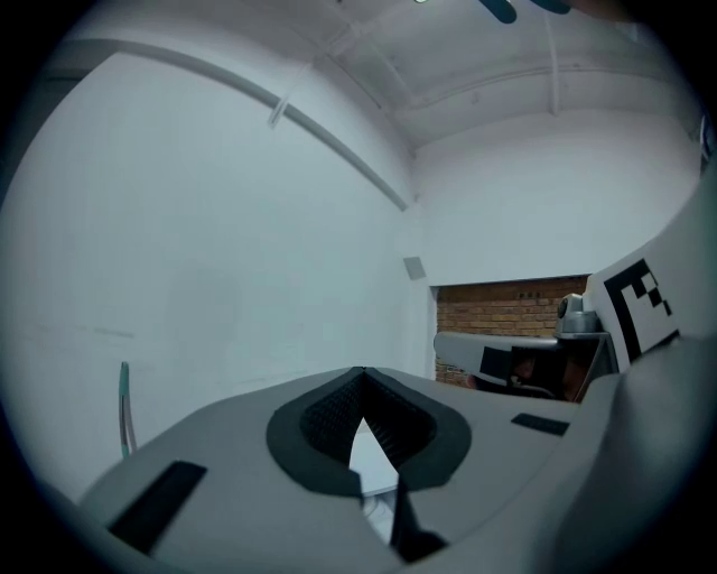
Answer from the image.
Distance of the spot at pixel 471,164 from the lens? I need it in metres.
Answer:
around 1.250 metres
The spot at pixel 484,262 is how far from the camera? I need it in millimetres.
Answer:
around 1150 millimetres
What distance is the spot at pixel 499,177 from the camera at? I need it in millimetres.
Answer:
around 1083 millimetres
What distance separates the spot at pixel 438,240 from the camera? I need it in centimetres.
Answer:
around 141.2 centimetres
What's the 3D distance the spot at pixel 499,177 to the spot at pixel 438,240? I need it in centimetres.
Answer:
around 81.5 centimetres
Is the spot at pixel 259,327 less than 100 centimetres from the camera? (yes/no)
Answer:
yes
